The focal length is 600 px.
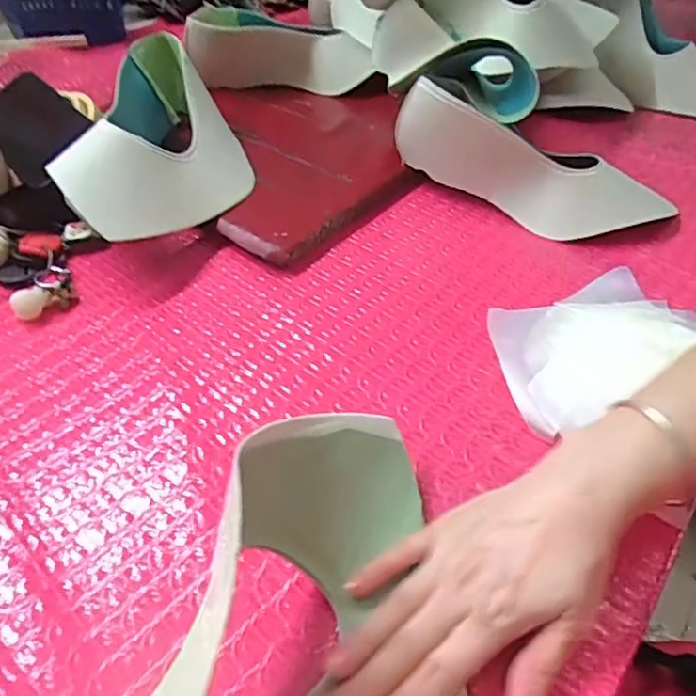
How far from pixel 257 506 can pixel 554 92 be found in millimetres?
598

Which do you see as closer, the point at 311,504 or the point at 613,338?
the point at 311,504

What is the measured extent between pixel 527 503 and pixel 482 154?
0.33 m

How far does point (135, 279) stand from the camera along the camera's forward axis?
45.9cm

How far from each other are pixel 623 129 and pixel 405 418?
0.51m

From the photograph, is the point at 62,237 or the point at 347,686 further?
the point at 62,237

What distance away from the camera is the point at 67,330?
417mm

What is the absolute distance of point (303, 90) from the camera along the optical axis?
667 millimetres

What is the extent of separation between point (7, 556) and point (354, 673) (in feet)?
0.59

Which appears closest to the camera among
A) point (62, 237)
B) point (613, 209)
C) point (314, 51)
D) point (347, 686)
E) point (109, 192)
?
point (347, 686)

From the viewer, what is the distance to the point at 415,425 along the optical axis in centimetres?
36.6

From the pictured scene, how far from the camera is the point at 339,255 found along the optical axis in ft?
1.62

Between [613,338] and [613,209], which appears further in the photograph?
[613,209]

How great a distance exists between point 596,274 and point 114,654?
42.2 centimetres

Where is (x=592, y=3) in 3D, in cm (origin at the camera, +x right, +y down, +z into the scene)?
(27.9, -39.4, 68.3)

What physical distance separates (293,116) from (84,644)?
523 millimetres

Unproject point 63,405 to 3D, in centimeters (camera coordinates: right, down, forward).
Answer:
(-17.6, 3.6, 36.9)

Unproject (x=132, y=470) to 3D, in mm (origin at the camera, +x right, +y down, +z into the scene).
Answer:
(-122, 69, 338)

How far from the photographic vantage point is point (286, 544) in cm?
27.8

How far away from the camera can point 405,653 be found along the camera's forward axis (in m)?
0.26

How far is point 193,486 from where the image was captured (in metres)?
0.33

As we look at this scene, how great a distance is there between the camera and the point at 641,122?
0.69 meters

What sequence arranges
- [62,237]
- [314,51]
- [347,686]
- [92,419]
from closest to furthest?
[347,686]
[92,419]
[62,237]
[314,51]
